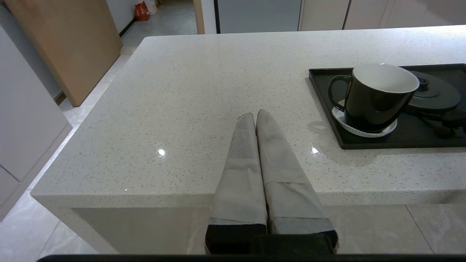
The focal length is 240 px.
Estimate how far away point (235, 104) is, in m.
0.491
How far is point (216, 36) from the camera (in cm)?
77.0
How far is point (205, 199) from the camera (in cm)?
34.3
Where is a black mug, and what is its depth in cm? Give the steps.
Pixel: (382, 84)
Endpoints: (356, 66), (395, 118)
Size in pixels = sqrt((395 - 356)^2 + (118 - 66)^2) = 65 px
True size: about 10.2 cm
Distance = focal length * true size / size in pixels = 240 * 10.2 / 65 = 37.7 cm
